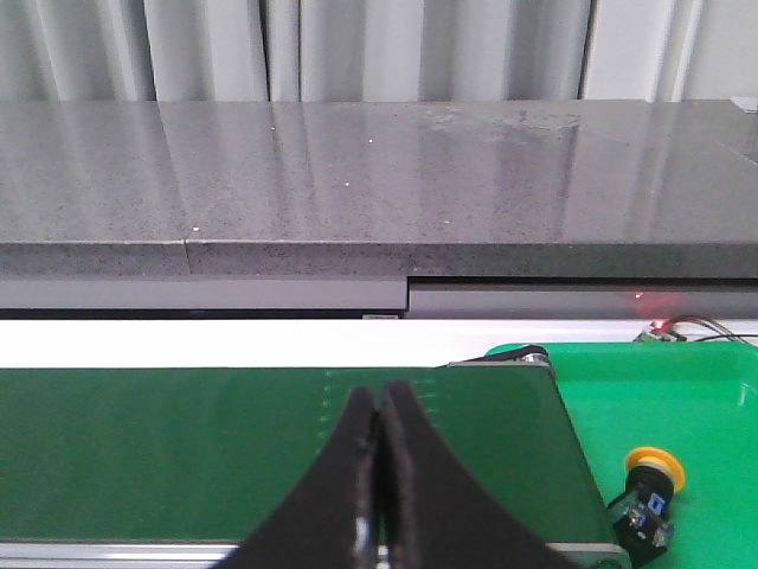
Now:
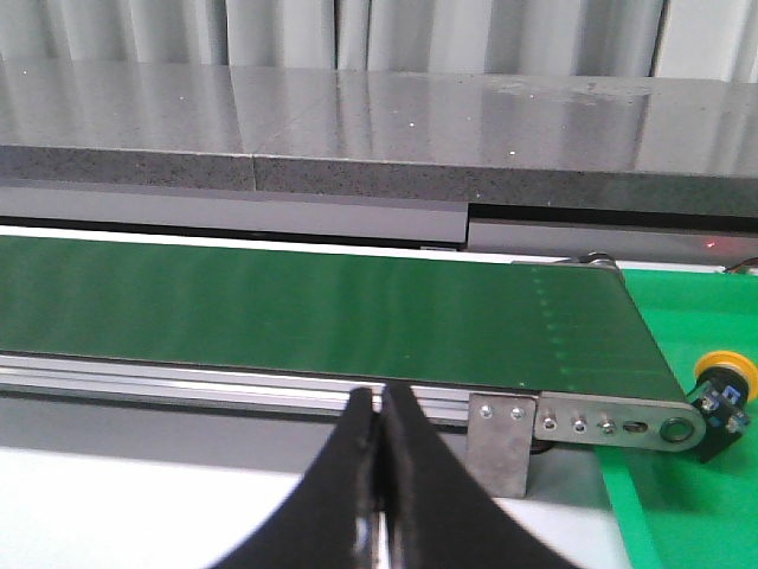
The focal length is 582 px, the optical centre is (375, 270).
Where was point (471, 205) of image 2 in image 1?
[410, 278]
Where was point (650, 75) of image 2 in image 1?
[579, 95]
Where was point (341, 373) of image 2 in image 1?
hidden
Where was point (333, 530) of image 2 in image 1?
on the gripper
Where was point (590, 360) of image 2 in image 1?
[524, 494]
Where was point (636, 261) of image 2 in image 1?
[571, 321]
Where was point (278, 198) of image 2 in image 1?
[215, 278]
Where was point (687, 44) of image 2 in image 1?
[612, 66]
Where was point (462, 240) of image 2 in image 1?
[403, 306]
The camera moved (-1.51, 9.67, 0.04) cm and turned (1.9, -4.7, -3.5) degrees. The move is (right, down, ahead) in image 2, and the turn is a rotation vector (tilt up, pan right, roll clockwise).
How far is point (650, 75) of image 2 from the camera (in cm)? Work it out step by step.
Same point in image 1: (579, 95)
Lens distortion: small
With the camera's turn undone = (579, 95) rotated by (-1.9, 4.7, 3.5) degrees = (642, 125)
Disparity in y = 125 − 75 = 50 px
Pixels from centre = 125 − 270 = -145 px
Depth = (focal length × move down − pixels from centre × move ahead) / disparity = (582 × 9.67 − (-145) × 0.04) / 50 = (5627.94 − (-5.8)) / 50 = 5633.74 / 50 = 112.7 cm
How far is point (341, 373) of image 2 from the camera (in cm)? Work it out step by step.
Same point in image 1: hidden, so can't triangulate
Depth by eye ≈ 31.7 cm
